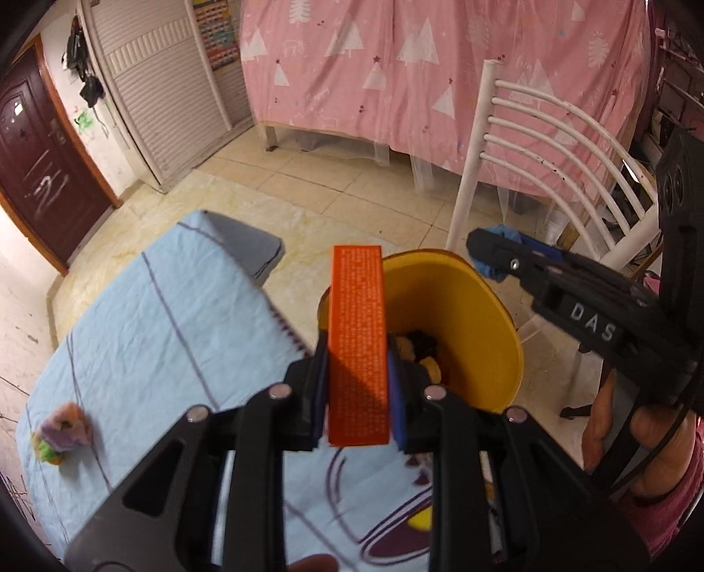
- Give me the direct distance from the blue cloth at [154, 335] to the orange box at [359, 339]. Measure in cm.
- approx. 19.1 cm
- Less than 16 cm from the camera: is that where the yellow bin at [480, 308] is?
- no
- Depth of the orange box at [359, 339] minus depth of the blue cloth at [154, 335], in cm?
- approx. -7.5 cm
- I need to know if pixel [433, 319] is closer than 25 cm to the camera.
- no
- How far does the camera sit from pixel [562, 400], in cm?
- approx. 71.2 cm
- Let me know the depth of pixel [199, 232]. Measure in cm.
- approx. 23.8 cm
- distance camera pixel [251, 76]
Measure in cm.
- approx. 120.1 cm
